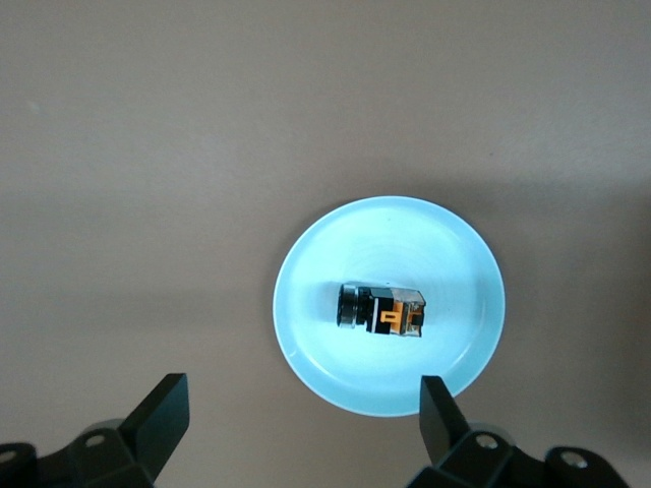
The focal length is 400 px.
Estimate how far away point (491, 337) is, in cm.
32.1
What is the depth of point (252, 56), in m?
0.303
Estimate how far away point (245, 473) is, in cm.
36.8
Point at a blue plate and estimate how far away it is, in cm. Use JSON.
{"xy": [394, 241], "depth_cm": 32.0}
